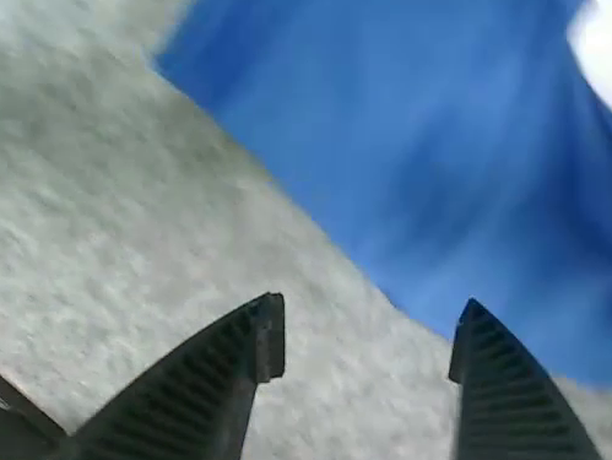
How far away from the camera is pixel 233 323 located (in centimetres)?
12.0

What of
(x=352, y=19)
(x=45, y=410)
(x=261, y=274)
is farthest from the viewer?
(x=45, y=410)

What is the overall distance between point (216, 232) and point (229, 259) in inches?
0.45

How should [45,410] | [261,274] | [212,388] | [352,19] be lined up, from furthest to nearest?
[45,410] → [261,274] → [352,19] → [212,388]

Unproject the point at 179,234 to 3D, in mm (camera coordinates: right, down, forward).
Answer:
(-43, 2, 189)

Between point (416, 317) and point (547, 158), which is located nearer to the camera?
point (547, 158)

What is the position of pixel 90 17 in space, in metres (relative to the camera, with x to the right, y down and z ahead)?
(-0.060, -0.059, 0.156)

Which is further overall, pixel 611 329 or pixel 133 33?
pixel 611 329

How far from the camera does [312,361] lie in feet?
0.702

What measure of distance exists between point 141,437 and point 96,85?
114 mm

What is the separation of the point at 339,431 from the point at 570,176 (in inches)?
5.38

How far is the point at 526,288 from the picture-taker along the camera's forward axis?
0.630 ft

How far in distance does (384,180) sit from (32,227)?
11.9 cm

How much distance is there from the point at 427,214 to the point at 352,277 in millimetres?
35

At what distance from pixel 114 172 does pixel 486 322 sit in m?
0.124

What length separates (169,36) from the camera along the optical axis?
15.7cm

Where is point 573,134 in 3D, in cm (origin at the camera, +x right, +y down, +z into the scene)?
(8.0, -2.9, 16.4)

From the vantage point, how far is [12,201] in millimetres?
185

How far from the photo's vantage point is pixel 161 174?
17.8 centimetres

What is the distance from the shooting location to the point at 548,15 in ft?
0.487

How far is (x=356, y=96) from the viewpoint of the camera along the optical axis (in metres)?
0.162

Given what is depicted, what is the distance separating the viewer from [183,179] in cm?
17.9

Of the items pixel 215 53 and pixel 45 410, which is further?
pixel 45 410
